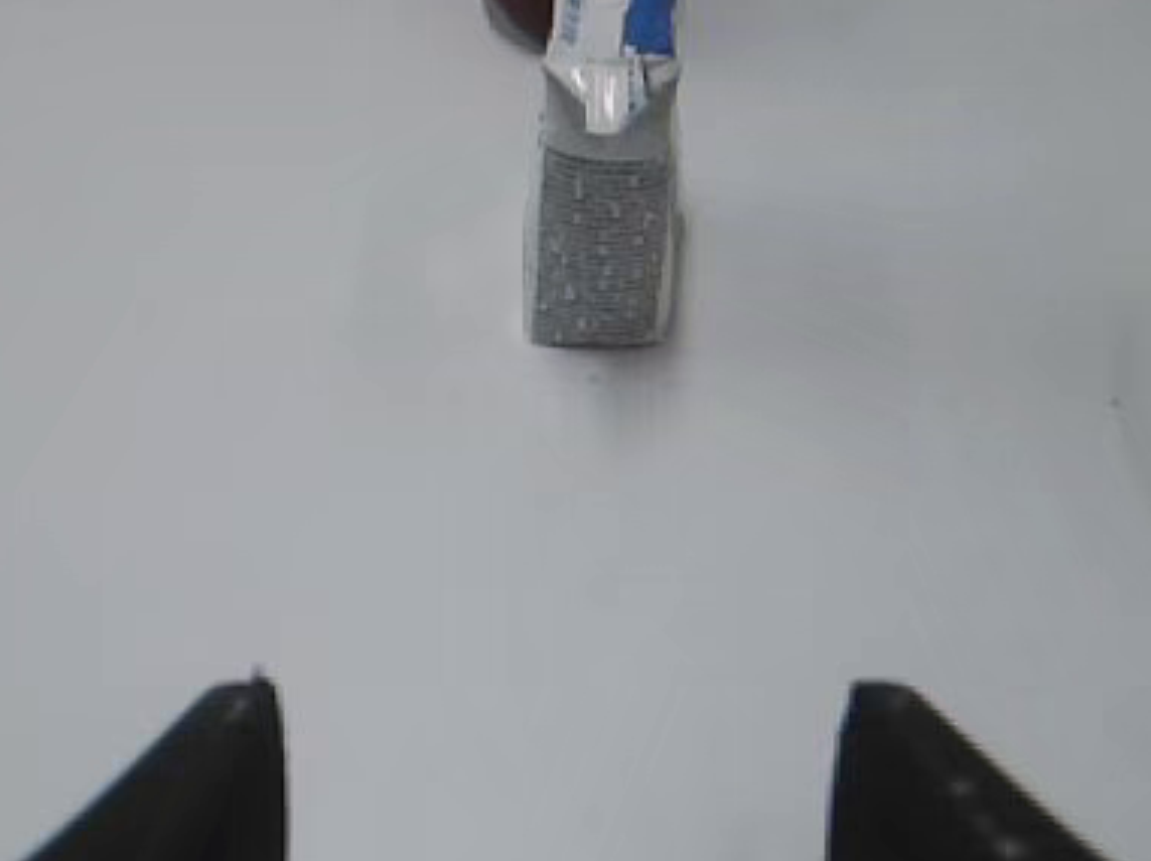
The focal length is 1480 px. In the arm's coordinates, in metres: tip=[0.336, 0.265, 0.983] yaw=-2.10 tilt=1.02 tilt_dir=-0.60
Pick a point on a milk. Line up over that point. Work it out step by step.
Milk: pixel (608, 140)
Going straight down, the gripper lands: below the image
Error right in the image ≈ 0.030 m
Error up in the image ≈ 0.222 m
Image right, in the arm's axes = (cos(yaw), sin(yaw)) = (cos(-2.10), sin(-2.10)) = (-0.505, -0.863)
Image up, in the arm's axes = (-sin(yaw), cos(yaw)) = (0.863, -0.505)
Move = error right × image right + error up × image up = 0.030 × (-0.505, -0.863) + 0.222 × (0.863, -0.505) = (0.176, -0.138) m
Target = tip + move = (0.336, 0.265) + (0.176, -0.138) = (0.512, 0.127) m
Distance to move = √(0.176² + (-0.138)²) = 0.224 m
Already lined up (within 0.02 m)? 0.224 ≥ 0.02, so no
